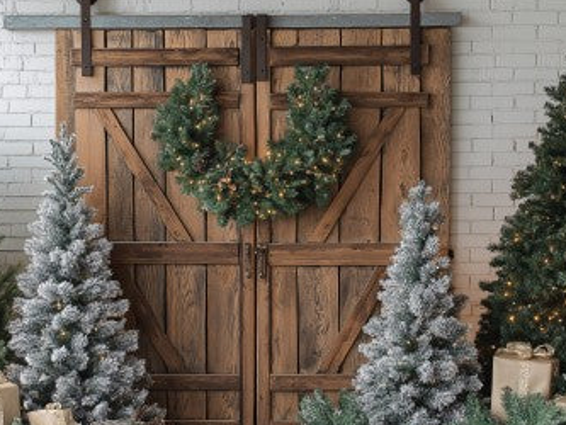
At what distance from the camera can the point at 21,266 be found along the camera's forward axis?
6.52m

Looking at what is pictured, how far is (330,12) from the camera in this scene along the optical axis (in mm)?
6751

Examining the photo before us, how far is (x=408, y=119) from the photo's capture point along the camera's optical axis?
672cm

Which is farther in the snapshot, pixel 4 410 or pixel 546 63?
pixel 546 63

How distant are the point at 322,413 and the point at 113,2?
2694mm

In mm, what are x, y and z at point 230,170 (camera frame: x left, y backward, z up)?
(301, -6475, 236)

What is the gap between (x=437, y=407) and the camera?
5.92m

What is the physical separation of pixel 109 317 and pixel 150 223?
0.74 metres

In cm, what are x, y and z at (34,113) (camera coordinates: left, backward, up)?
(148, -675, 59)

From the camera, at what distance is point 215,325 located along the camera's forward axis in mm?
6777

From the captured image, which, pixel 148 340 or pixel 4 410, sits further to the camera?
pixel 148 340

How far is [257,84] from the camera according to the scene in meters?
6.69

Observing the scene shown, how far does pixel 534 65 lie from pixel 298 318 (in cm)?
205

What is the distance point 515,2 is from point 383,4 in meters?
0.78

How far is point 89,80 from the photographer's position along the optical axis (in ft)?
22.0

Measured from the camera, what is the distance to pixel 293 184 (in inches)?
255

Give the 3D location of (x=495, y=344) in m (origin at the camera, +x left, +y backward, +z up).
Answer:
(-1.18, -6.35, -0.74)

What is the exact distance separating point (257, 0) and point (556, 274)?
2.35 m

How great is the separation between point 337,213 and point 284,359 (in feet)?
3.06

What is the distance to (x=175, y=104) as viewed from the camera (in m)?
6.49
